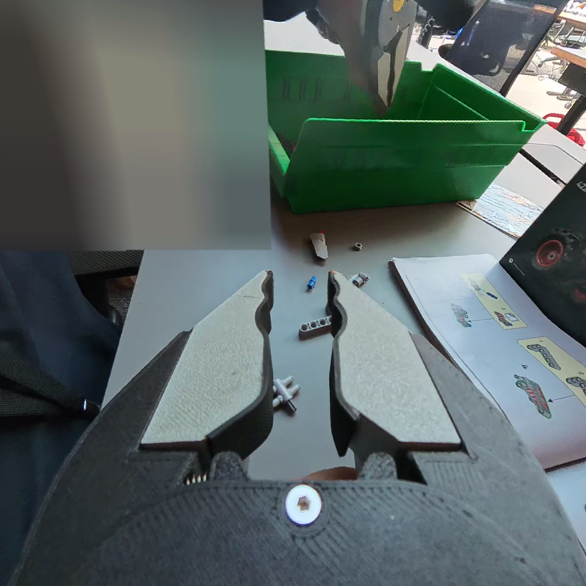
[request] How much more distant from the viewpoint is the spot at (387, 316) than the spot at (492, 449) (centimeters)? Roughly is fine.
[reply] 4 centimeters
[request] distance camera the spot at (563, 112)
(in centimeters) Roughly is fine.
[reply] 334 centimeters
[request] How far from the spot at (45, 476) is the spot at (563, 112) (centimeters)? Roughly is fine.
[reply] 504 centimeters
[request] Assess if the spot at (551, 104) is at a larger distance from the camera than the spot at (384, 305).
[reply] yes
